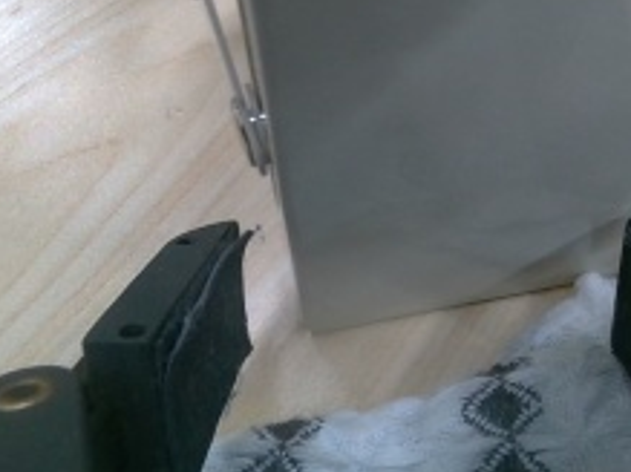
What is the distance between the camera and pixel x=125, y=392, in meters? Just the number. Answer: 0.068
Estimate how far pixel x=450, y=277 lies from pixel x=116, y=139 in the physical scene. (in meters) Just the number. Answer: 0.086
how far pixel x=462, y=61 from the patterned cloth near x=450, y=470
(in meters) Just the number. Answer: 0.064
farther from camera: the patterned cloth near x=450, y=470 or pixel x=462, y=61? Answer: patterned cloth near x=450, y=470
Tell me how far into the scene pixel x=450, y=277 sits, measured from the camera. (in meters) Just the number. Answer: 0.100
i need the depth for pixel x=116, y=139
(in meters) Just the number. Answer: 0.146
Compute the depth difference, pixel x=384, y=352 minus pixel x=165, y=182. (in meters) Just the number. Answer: -0.020
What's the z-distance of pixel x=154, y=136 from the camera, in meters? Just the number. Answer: 0.147
